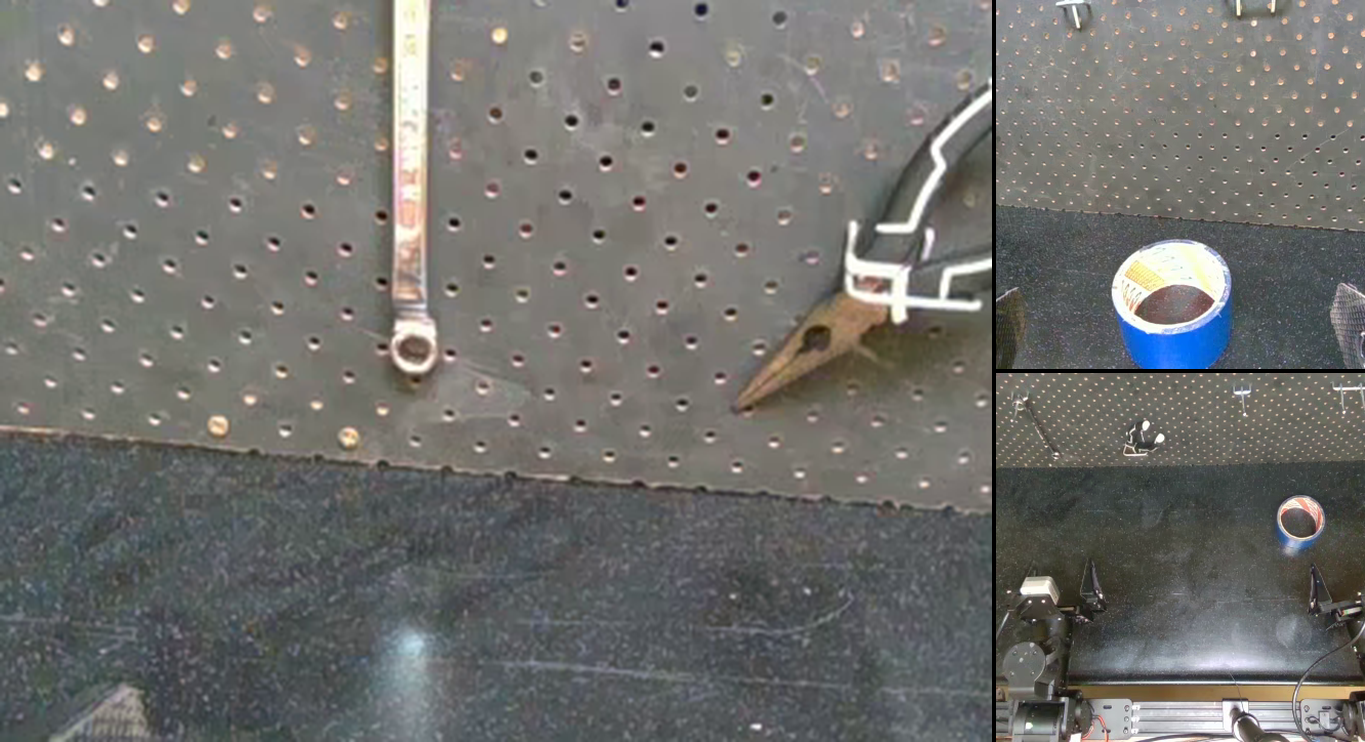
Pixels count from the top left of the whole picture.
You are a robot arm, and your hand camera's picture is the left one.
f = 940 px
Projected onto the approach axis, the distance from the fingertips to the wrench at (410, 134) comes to 25 centimeters.
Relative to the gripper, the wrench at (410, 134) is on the left.
